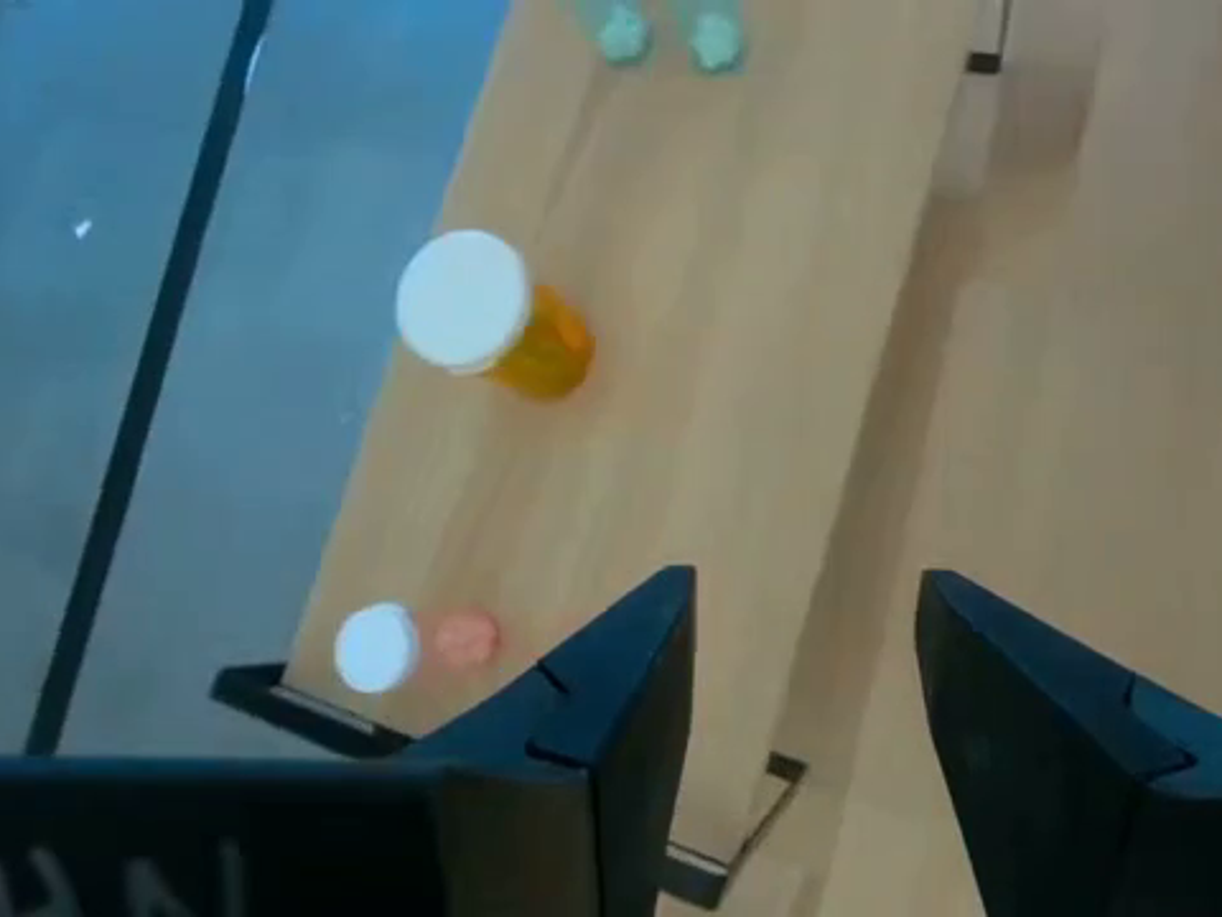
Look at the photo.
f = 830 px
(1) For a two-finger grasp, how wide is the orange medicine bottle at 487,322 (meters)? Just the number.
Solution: 0.040
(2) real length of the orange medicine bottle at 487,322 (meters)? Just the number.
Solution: 0.073
